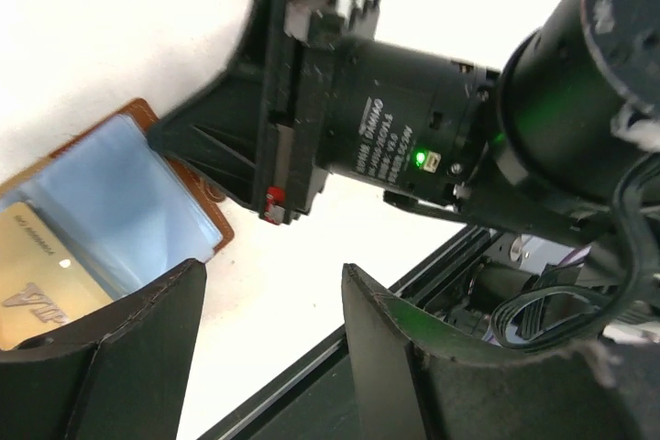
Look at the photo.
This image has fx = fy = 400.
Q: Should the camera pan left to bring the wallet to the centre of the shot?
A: Yes
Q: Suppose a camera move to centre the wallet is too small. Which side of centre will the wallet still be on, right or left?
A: Left
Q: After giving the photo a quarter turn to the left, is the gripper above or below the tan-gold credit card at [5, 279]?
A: Above
